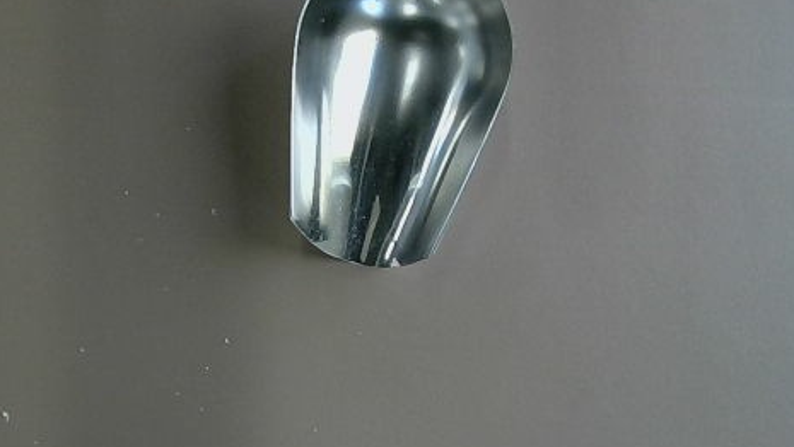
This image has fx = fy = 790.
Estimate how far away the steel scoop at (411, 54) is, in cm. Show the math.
Real span ≈ 9.5 cm
Edges: (296, 52), (512, 57)
Apparent span = sqrt((512 - 296)^2 + (57 - 52)^2) = 216 px
Distance = focal length * real span / apparent span = 790 * 9.5 / 216 = 34.7 cm
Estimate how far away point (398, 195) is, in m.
0.365
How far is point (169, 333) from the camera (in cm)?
38.3
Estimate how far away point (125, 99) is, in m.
0.386
